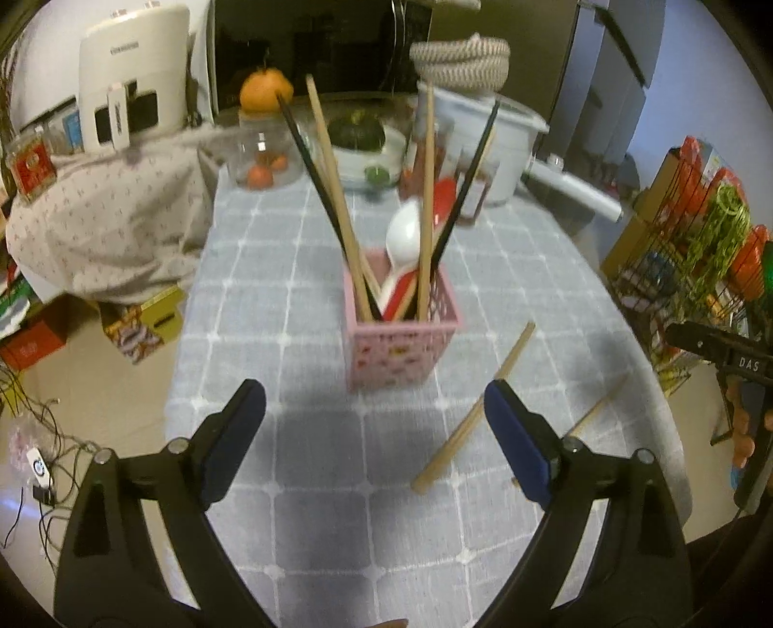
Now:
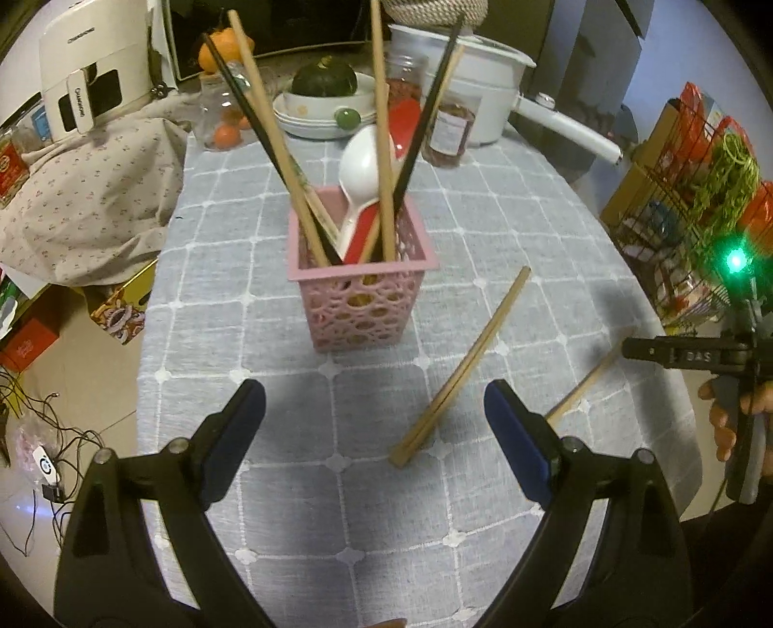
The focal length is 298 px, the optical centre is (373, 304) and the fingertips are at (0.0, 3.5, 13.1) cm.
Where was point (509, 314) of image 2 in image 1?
[516, 364]
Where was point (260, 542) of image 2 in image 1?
[290, 559]
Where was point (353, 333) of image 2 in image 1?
[385, 378]
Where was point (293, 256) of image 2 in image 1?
[351, 312]
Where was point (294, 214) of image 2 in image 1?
[348, 274]
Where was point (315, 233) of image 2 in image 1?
[364, 291]
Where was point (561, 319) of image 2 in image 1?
[561, 368]
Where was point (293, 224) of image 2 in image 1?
[348, 283]
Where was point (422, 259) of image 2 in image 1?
[452, 320]
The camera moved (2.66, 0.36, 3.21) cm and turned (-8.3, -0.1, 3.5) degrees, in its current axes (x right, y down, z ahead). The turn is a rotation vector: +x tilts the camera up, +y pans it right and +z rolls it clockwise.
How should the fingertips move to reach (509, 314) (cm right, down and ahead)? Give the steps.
In image 1: (516, 364)
Lens distortion: too large to triangulate
Estimated depth ≈ 25.3 cm
Right of the camera ≈ 12.5 cm
Down from the camera ≈ 1.0 cm
From the fingertips = (right, down, depth) - fingertips = (12.5, 1.0, 25.3) - (0.0, 3.5, 13.1) = (12.5, -2.5, 12.2) cm
Between the fingers? no
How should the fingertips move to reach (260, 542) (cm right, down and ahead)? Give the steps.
In image 1: (290, 559)
Lens distortion: too large to triangulate
Estimated depth ≈ 14.0 cm
Right of the camera ≈ -7.6 cm
Down from the camera ≈ 15.9 cm
From the fingertips = (right, down, depth) - fingertips = (-7.6, 15.9, 14.0) - (0.0, 3.5, 13.1) = (-7.6, 12.4, 0.9) cm
Between the fingers? no
